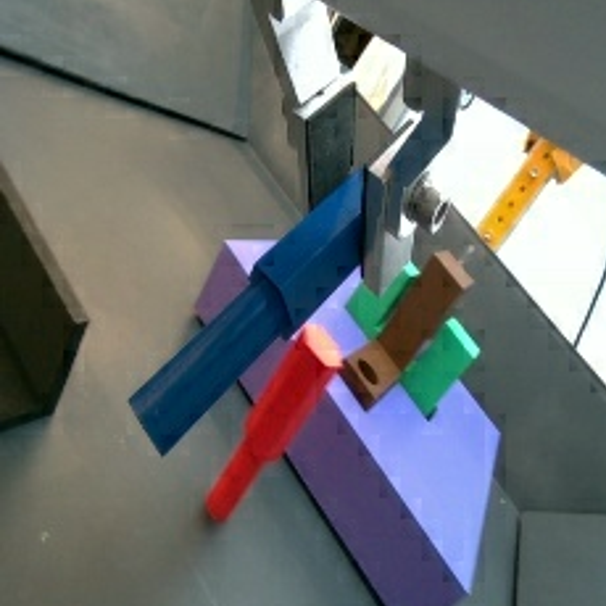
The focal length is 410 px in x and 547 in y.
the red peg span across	22mm.
